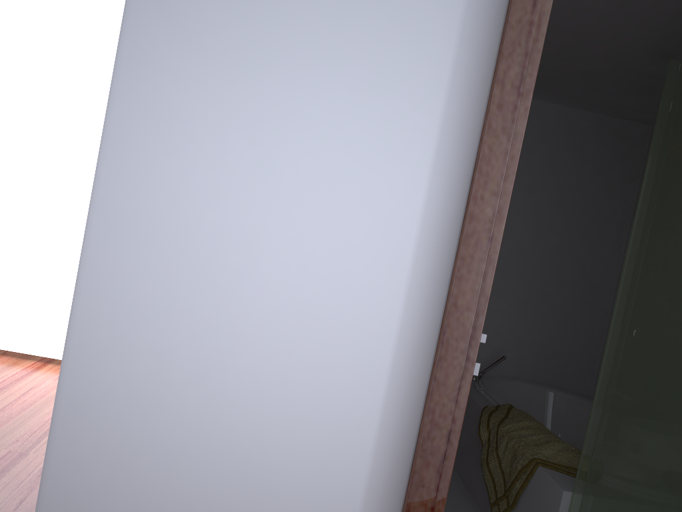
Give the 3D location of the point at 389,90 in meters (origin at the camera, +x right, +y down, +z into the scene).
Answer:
(0.10, -0.33, 1.19)

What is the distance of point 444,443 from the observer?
3.92 feet

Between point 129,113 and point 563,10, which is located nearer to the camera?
point 129,113

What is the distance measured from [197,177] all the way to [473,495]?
8.35ft

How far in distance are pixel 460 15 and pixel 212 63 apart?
0.51m

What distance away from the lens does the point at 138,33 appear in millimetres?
1146

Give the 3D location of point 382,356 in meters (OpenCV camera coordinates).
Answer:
(0.09, 0.21, 1.23)

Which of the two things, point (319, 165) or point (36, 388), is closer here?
point (319, 165)

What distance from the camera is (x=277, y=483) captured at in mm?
1227

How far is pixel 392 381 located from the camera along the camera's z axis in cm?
123

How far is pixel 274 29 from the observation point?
117 centimetres

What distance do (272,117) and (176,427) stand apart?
2.15ft

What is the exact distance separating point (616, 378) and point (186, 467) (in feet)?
5.23

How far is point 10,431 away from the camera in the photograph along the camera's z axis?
2.79 meters

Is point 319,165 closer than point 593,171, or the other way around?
point 319,165

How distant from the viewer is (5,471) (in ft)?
7.96

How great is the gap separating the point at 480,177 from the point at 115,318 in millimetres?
777

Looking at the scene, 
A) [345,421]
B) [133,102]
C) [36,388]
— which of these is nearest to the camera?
[133,102]

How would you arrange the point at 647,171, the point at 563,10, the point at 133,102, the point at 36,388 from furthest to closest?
the point at 36,388, the point at 563,10, the point at 647,171, the point at 133,102

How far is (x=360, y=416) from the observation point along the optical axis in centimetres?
123

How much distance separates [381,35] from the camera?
1.18m

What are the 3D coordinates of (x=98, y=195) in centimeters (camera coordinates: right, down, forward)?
(-48, -12, 116)

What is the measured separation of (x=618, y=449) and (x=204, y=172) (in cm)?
171
